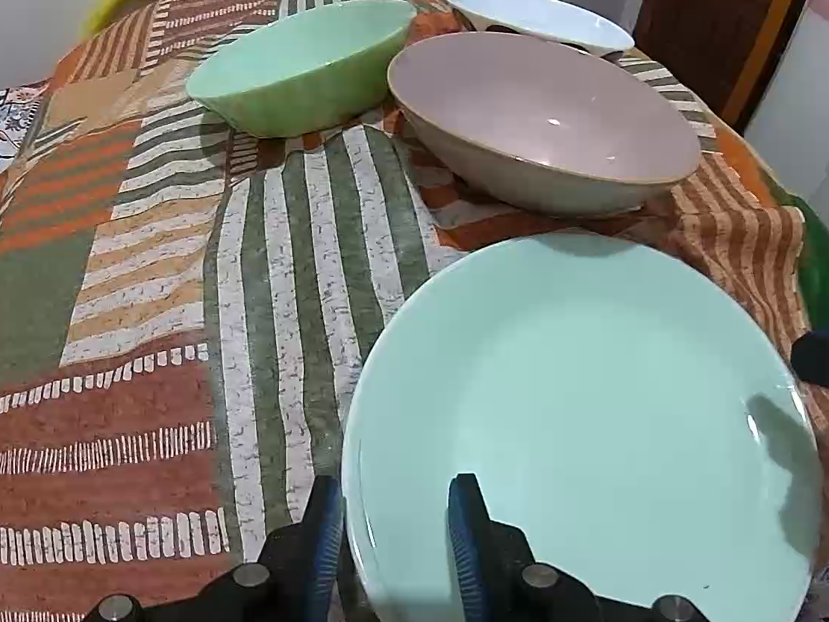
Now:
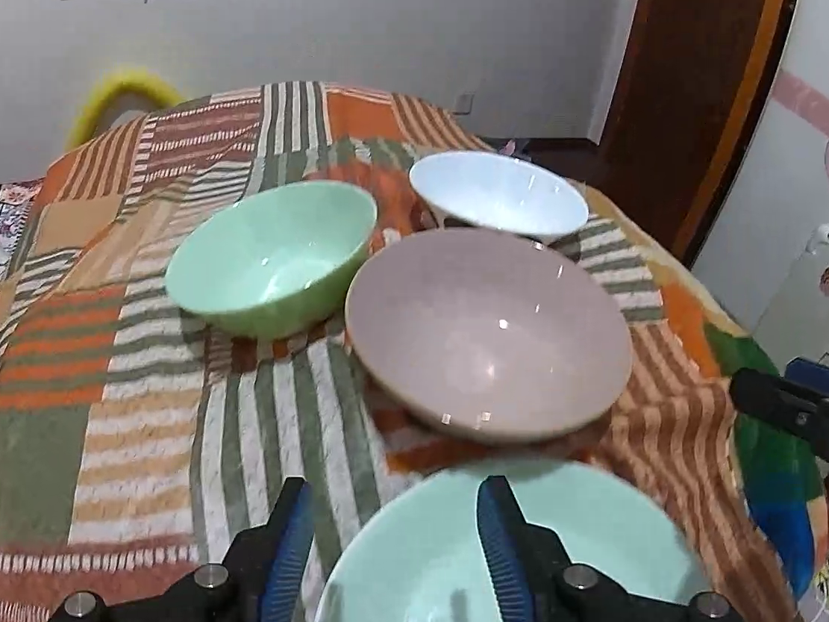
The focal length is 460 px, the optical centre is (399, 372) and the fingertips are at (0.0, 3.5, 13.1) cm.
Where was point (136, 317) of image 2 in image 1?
[151, 142]
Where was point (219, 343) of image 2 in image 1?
[243, 149]
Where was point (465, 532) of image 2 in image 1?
[533, 303]
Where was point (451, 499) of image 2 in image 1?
[515, 269]
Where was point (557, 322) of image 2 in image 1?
[613, 118]
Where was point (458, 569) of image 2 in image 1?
[524, 347]
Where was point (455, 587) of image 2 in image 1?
[523, 373]
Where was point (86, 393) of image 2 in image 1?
[92, 218]
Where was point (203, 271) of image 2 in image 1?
[225, 70]
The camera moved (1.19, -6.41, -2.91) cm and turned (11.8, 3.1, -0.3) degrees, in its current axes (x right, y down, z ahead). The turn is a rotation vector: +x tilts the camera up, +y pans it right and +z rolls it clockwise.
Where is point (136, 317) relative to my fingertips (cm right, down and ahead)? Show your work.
Same point in image 1: (151, 142)
Lens distortion: too large to triangulate
Depth by eye: about 29.9 cm
Right of the camera: about -19.5 cm
Down from the camera: about -4.1 cm
Offset = (right, down, depth) - fingertips = (-19.5, -4.1, 29.9) - (0.0, 3.5, 13.1) = (-19.5, -7.6, 16.8) cm
Would the fingertips close on that exact spot? no
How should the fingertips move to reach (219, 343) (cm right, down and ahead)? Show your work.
Same point in image 1: (243, 149)
Lens distortion: too large to triangulate
Depth by eye: about 29.2 cm
Right of the camera: about -12.1 cm
Down from the camera: about -1.9 cm
Offset = (right, down, depth) - fingertips = (-12.1, -1.9, 29.2) - (0.0, 3.5, 13.1) = (-12.1, -5.4, 16.1) cm
Would the fingertips close on that exact spot? no
